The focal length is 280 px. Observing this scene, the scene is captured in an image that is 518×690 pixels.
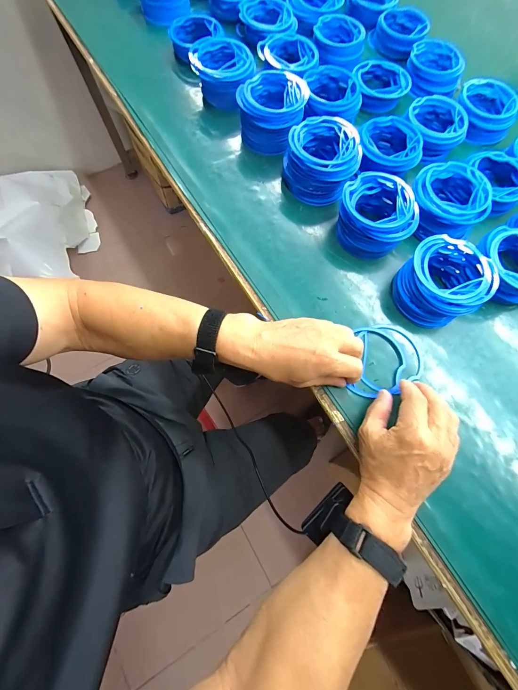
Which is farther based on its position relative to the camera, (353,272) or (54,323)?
(353,272)

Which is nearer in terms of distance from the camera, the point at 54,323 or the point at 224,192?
the point at 54,323

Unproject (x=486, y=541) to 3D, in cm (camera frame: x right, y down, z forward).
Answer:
(25.2, 21.9, 31.5)

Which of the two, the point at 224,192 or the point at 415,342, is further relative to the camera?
the point at 224,192

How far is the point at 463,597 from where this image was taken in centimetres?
29.8

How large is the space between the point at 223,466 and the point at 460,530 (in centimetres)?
36.1

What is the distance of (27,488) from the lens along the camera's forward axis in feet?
0.699

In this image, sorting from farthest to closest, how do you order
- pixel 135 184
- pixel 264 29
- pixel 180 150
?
pixel 135 184, pixel 264 29, pixel 180 150

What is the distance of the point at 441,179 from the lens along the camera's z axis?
0.436 m

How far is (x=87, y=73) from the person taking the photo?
95.1 cm

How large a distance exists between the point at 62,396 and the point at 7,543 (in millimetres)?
154

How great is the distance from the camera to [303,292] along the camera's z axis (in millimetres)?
403

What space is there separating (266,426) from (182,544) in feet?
0.929

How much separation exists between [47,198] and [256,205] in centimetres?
124.3

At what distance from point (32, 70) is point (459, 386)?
62.20 inches

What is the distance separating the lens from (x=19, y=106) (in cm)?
105.8

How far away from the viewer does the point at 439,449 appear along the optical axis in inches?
10.81

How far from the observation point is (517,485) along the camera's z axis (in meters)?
0.332

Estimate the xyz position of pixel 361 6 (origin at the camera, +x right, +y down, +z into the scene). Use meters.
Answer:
(0.212, -0.698, 0.584)

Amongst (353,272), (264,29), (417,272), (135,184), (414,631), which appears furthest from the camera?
(135,184)

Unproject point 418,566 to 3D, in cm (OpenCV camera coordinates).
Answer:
(29.9, 41.6, 53.2)

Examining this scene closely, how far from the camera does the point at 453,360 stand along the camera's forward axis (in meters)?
0.379
